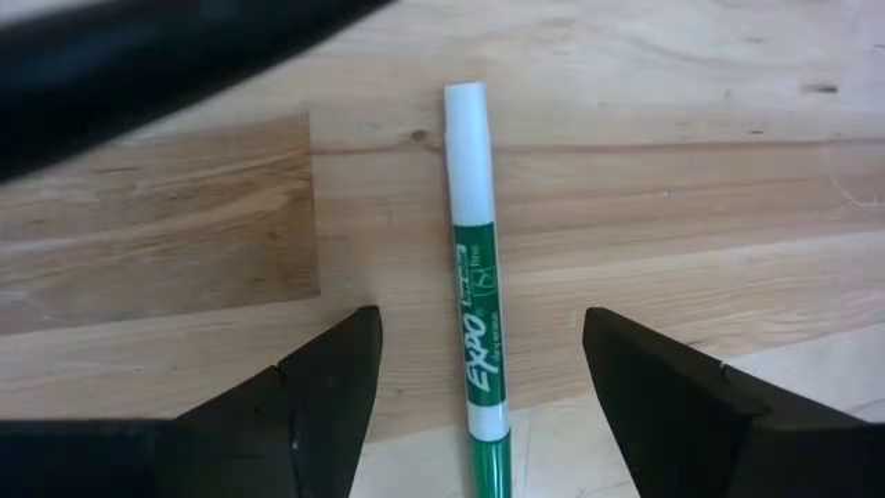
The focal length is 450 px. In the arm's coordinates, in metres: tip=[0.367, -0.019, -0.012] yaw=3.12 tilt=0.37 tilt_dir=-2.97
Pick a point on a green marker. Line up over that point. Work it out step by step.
Green marker: pixel (470, 299)
Spot straight below the gripper: (486, 331)
Offset right in the image ≈ -0.007 m
Offset up in the image ≈ 0.013 m
Image right, in the arm's axes = (cos(yaw), sin(yaw)) = (cos(3.12), sin(3.12)) = (-1.000, 0.022)
Image up, in the arm's axes = (-sin(yaw), cos(yaw)) = (-0.022, -1.000)
Move = offset right × image right + offset up × image up = -0.007 × (-1.000, 0.022) + 0.013 × (-0.022, -1.000) = (0.007, -0.013) m
Target = tip + move = (0.367, -0.019) + (0.007, -0.013) = (0.374, -0.032) m
Length of the move = √(0.007² + (-0.013)²) = 0.015 m
Lined up before the move (within 0.02 m)? 0.015 < 0.02, so yes
